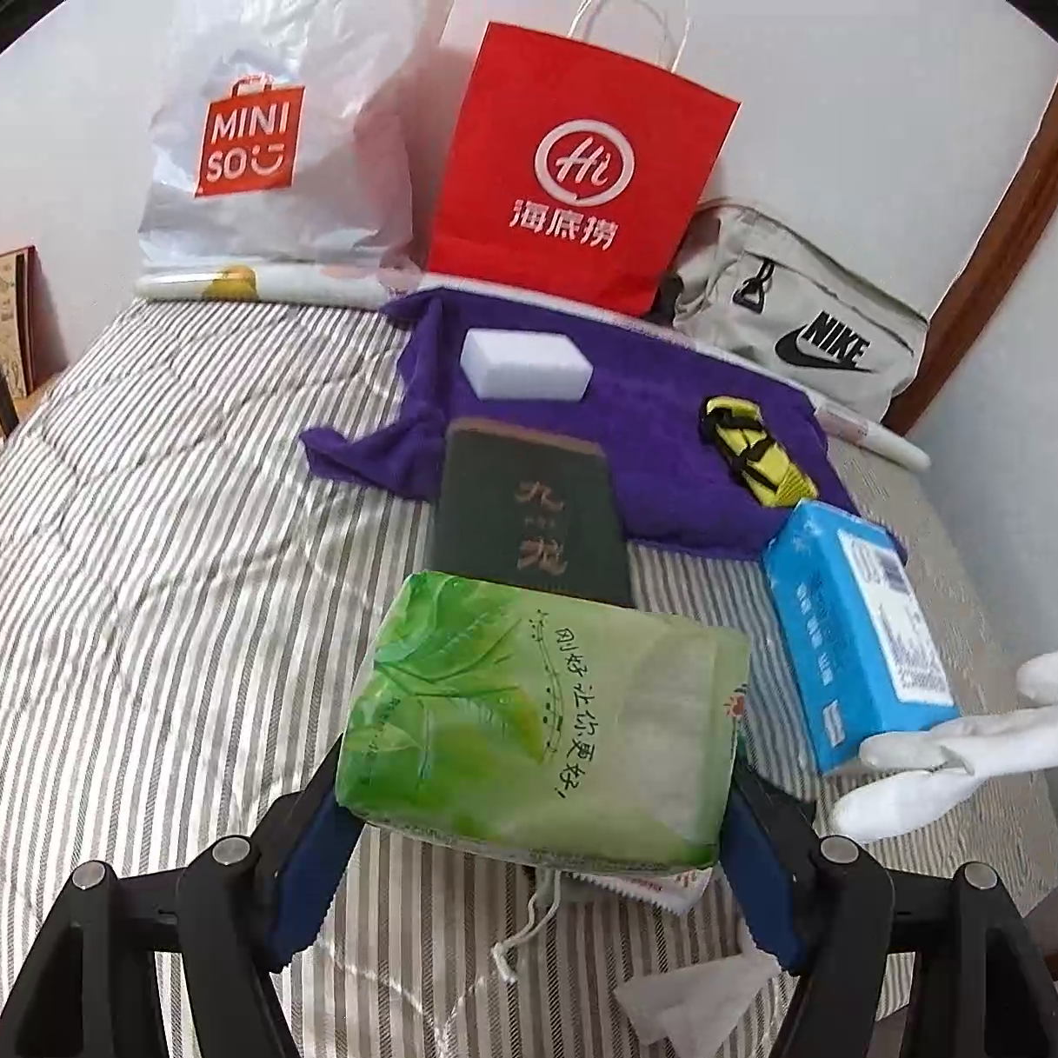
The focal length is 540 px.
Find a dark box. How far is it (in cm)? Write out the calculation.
Pixel: (530, 516)
Edge pixels: (440, 492), (623, 527)
Size in pixels = √((623 - 440)² + (527 - 492)²) = 186 px
Physical size ≈ 7.7 cm
Depth = focal length × physical size / size in pixels = 540 × 7.7 / 186 = 22.4 cm
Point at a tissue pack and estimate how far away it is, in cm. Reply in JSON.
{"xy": [543, 722], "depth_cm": 9.2}
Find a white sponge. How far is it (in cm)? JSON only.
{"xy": [526, 364], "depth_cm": 33.2}
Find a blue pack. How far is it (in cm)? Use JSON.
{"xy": [856, 625], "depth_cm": 24.6}
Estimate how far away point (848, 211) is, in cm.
45.3
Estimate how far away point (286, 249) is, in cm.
33.1
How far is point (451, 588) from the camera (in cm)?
11.0
